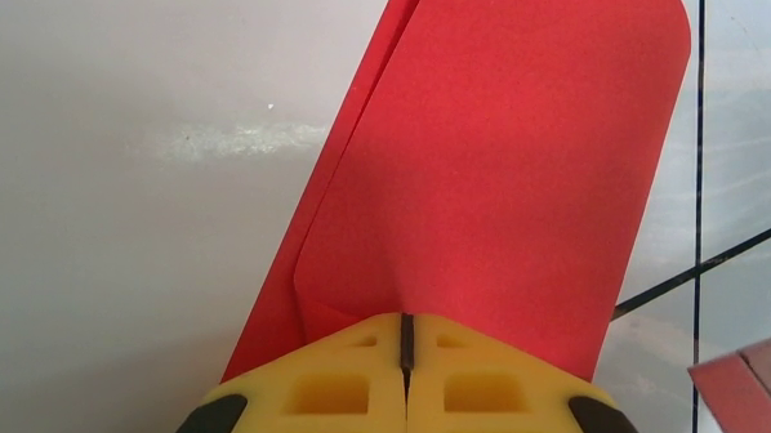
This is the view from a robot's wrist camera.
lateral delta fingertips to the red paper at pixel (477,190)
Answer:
Right: 0.015 m.
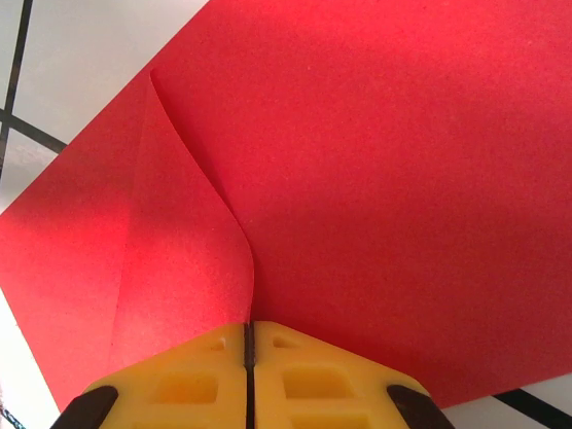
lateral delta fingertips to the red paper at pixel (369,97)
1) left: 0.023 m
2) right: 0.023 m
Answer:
2
